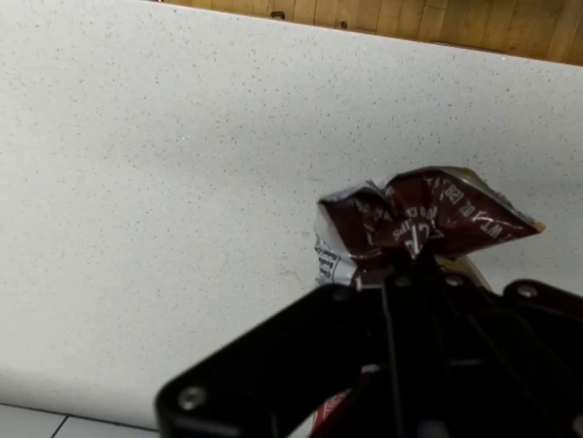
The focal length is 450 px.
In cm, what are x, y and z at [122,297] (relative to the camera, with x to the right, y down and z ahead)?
(-22.3, 10.4, 60.9)

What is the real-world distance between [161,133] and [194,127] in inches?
1.53

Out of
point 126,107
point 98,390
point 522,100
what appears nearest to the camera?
point 522,100

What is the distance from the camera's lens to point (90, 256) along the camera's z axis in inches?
23.27

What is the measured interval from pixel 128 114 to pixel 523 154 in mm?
430

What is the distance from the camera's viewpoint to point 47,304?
2.084 feet

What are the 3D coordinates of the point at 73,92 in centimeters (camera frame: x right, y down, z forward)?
(-23.9, -13.9, 50.8)

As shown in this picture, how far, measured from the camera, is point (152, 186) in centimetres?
53.7

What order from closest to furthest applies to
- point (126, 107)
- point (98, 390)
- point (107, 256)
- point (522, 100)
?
point (522, 100)
point (126, 107)
point (107, 256)
point (98, 390)

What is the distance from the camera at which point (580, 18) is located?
1123 mm

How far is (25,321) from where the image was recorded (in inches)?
25.74

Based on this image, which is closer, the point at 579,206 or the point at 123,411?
the point at 579,206

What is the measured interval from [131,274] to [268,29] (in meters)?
0.350

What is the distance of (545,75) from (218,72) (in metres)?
0.328

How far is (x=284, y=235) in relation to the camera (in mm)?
534

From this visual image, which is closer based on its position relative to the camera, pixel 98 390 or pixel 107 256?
pixel 107 256

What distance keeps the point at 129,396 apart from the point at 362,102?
54.3cm

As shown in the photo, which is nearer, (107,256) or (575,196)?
(575,196)

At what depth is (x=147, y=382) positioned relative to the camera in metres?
0.663

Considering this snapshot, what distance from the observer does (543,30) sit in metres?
1.151

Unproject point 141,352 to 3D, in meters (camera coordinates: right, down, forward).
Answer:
(-0.209, 0.188, 0.642)

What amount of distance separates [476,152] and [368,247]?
367mm

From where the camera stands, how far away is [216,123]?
0.495 meters
